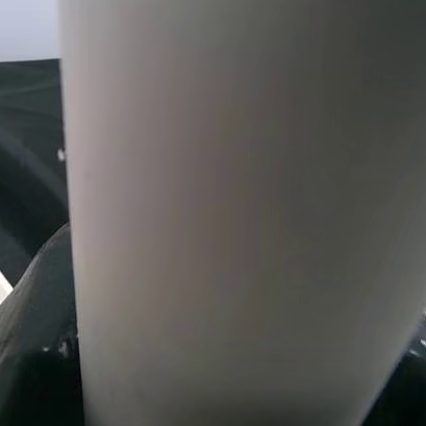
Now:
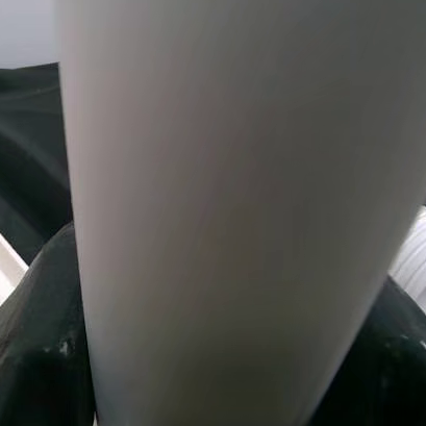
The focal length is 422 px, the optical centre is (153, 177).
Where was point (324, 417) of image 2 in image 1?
out of view
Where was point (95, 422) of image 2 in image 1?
out of view
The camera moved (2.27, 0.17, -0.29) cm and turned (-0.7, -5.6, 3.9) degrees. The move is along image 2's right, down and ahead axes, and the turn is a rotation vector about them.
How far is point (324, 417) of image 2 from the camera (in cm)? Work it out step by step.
Same point in image 1: out of view, so can't triangulate
Estimated depth ≈ 6.1 cm
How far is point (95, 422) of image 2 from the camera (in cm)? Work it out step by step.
Same point in image 1: out of view, so can't triangulate
Estimated depth ≈ 6.5 cm
